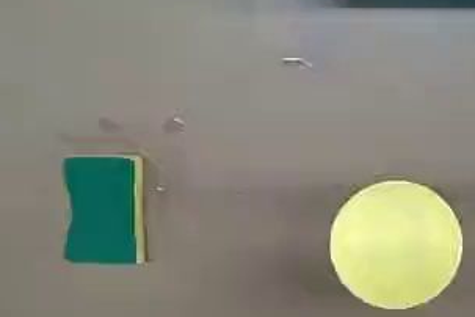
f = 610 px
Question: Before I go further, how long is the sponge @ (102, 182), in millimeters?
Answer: About 107mm.

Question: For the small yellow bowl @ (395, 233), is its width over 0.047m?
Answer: Yes.

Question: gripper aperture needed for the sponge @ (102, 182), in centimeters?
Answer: About 7.0cm.

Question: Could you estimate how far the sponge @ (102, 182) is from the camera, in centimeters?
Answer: About 58.7cm.

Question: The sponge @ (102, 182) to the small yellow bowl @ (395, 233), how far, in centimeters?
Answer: About 28.6cm.

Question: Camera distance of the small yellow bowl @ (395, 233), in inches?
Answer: About 21.7in.

